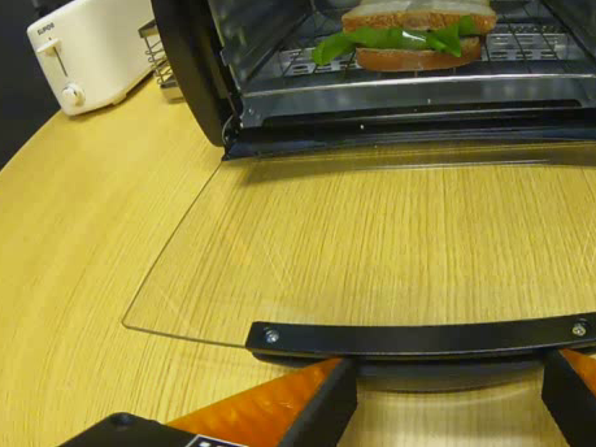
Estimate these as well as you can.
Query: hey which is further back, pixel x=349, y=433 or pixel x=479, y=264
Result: Pixel x=479, y=264.
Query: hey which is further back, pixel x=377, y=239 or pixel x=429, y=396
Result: Pixel x=377, y=239.
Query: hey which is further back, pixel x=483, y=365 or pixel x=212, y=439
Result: Pixel x=483, y=365.
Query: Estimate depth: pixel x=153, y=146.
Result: 14.6 in.
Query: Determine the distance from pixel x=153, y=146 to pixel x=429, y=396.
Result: 12.9 in.
